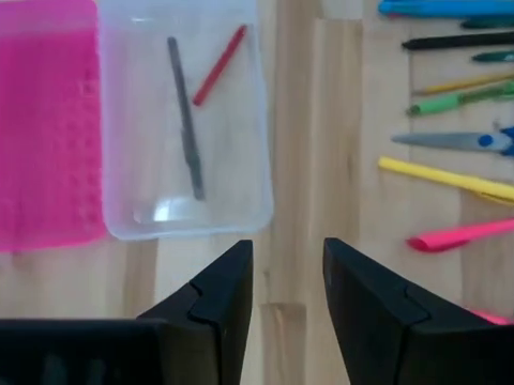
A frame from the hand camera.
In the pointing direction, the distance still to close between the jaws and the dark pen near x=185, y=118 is 222 mm.
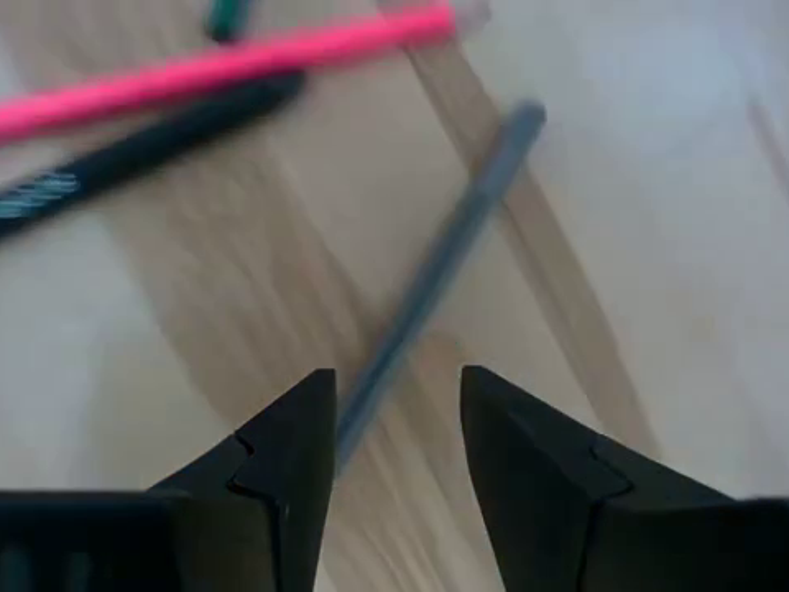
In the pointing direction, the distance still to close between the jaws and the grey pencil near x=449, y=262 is 41 mm.
